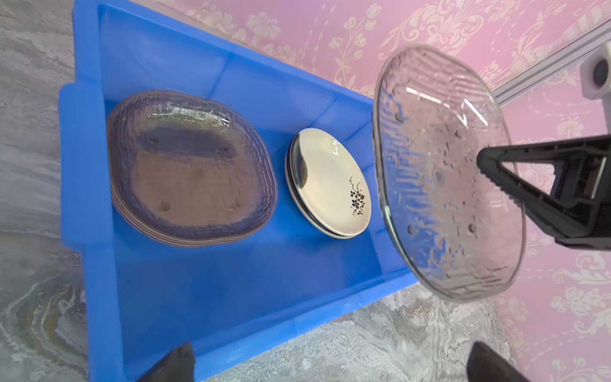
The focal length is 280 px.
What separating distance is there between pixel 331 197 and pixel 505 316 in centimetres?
61.2

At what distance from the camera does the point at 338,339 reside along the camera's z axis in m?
0.33

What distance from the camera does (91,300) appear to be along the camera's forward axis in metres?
0.14

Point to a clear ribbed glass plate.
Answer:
(445,168)

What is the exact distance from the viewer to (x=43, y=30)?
0.902 feet

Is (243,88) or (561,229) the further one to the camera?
(243,88)

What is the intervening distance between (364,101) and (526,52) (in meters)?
0.48

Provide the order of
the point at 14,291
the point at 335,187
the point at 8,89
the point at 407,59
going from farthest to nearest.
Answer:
the point at 335,187 → the point at 8,89 → the point at 14,291 → the point at 407,59

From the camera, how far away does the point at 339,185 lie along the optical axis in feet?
1.35

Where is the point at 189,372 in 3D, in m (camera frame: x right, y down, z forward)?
(-0.038, 0.056, 0.096)

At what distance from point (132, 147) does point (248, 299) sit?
0.16m

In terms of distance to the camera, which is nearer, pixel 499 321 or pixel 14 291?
pixel 14 291

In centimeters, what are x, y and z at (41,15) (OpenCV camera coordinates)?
(-23.5, -14.7, 28.0)

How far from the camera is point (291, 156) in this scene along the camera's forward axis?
1.125 feet

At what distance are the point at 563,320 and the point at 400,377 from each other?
497 millimetres

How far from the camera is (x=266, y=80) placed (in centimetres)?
30.7

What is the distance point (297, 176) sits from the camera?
34.1 centimetres

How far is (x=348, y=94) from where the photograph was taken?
0.37 metres
